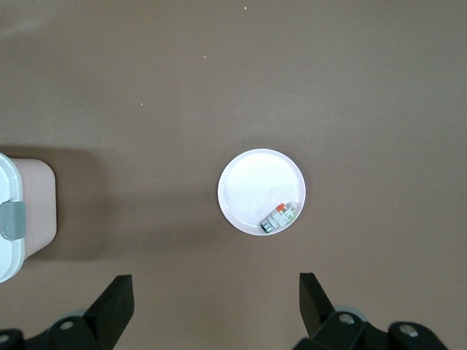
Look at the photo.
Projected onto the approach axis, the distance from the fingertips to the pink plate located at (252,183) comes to 17.5 in.
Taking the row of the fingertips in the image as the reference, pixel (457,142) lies above it.
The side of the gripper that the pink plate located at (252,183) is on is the right.
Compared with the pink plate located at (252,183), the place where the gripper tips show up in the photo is lower.
